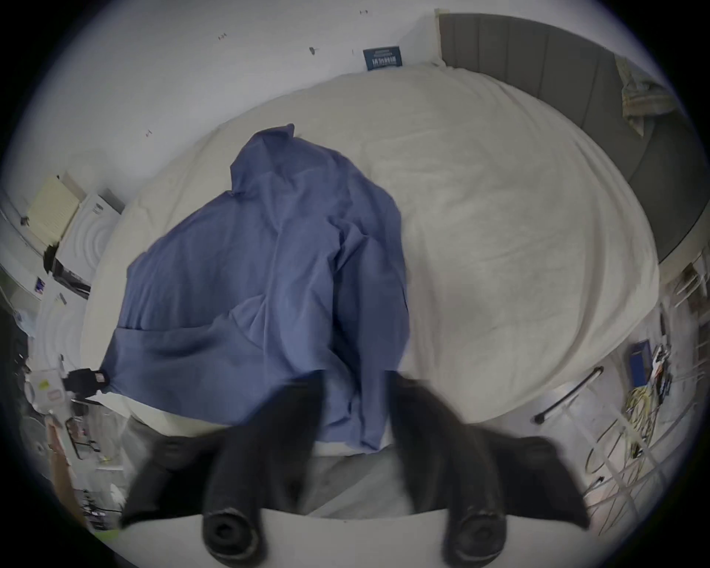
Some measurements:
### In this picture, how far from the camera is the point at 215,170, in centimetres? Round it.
41 cm

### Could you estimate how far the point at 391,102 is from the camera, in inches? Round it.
14 in

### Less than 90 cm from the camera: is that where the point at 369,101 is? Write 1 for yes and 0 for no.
1

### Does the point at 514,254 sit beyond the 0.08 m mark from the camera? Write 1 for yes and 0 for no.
1

